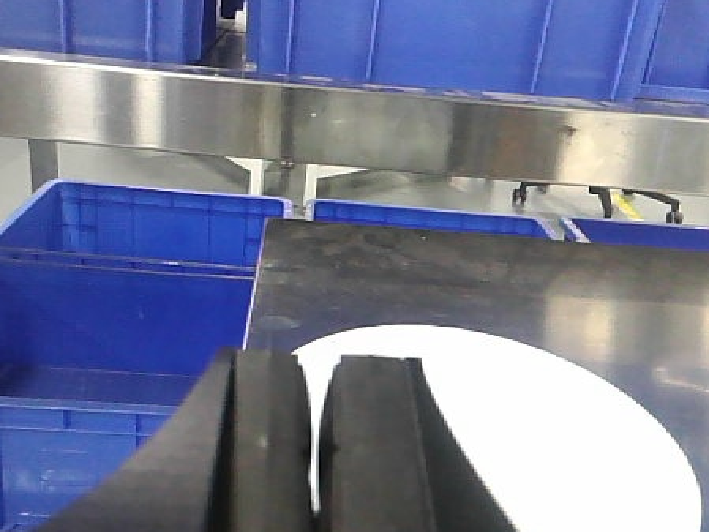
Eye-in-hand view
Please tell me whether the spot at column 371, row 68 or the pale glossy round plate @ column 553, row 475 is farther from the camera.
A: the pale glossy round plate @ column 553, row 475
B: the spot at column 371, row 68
B

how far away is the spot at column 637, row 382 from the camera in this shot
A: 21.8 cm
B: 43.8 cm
B

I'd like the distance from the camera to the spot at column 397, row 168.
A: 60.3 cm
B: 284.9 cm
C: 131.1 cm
A

